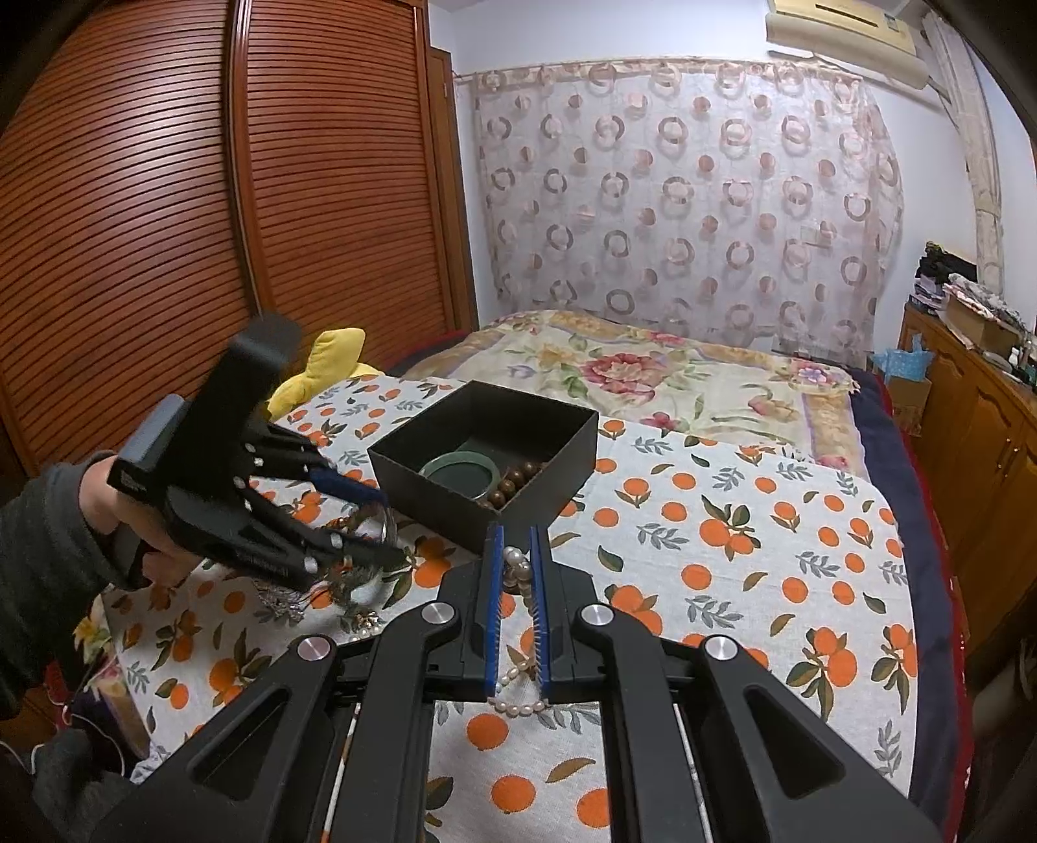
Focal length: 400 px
Along the horizontal axis of the image, is the black box seen at x=509, y=425 left or right of the orange-print cloth seen at x=700, y=537?
left
So the gripper opens to 9 centimeters. Is the black box seen at x=509, y=425 narrow enough for it? (Y/N)
N
